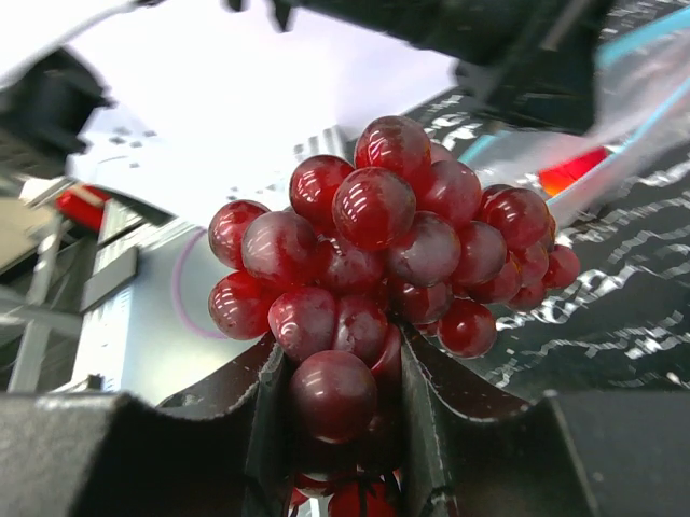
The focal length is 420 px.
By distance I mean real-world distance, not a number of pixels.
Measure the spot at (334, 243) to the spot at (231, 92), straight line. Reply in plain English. About 24.2 inches apart.
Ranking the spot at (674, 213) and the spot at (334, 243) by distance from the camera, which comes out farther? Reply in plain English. The farther one is the spot at (674, 213).
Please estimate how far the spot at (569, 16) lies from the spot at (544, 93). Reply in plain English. It's about 2.1 inches.
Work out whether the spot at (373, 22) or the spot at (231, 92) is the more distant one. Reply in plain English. It's the spot at (231, 92).
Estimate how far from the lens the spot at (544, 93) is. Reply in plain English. I'd say 9.2 inches.
